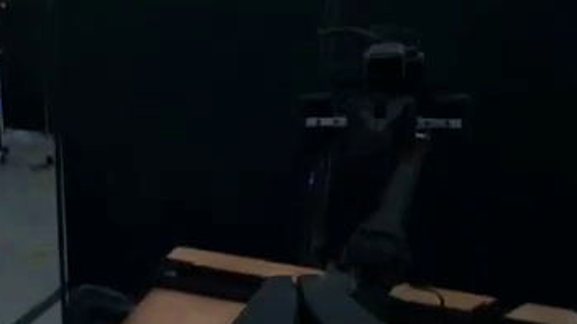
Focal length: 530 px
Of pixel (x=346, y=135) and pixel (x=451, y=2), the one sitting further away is pixel (x=451, y=2).
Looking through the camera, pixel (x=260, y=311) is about 86 millimeters away.
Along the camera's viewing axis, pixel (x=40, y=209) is 3415 millimeters out.
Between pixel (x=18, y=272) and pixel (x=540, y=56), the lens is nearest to pixel (x=540, y=56).
